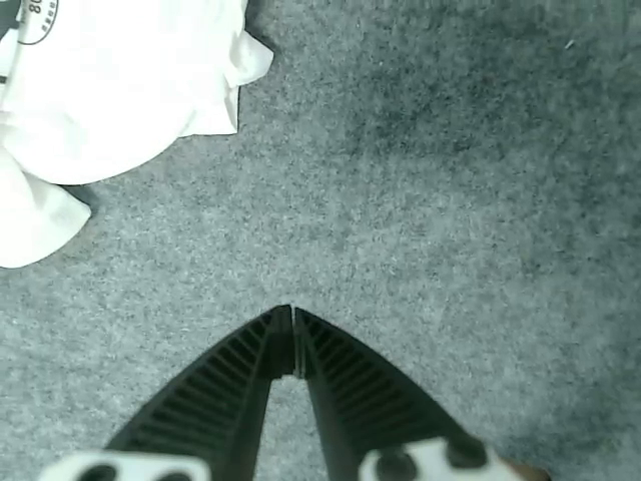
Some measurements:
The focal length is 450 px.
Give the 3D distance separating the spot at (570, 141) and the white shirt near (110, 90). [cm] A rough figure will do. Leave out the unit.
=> 18
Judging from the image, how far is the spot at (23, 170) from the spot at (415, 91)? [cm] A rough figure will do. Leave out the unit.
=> 16
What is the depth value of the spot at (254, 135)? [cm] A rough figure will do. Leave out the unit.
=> 19
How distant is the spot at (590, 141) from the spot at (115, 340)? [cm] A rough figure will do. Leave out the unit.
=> 23
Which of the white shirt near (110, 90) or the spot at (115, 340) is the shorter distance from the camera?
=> white shirt near (110, 90)
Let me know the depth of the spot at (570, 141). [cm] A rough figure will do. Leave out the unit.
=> 19
